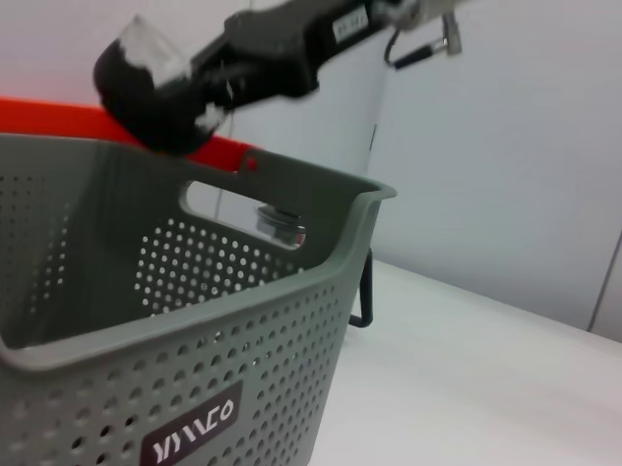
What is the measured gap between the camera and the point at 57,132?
1.421 feet

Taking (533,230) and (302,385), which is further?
(533,230)

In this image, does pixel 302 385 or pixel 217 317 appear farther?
pixel 302 385

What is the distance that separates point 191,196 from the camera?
0.613 metres

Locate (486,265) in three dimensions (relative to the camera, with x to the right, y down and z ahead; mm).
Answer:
(268, 51, 922)

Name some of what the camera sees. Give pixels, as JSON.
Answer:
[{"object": "dark cup", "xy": [146, 81]}]

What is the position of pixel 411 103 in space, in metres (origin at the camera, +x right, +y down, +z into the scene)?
(0.156, -0.201, 0.936)

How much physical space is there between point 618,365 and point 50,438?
2.311ft

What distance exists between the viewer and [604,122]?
827 mm

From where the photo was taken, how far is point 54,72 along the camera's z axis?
0.436 m

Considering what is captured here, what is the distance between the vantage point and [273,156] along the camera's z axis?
42.8cm

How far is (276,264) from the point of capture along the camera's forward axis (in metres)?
0.431

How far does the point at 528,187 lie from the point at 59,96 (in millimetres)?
665

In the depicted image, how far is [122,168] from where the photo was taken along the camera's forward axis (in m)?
0.472

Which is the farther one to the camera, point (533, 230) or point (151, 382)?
point (533, 230)

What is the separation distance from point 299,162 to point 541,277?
0.599m

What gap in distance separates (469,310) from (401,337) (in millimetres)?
184

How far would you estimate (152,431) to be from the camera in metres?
0.214
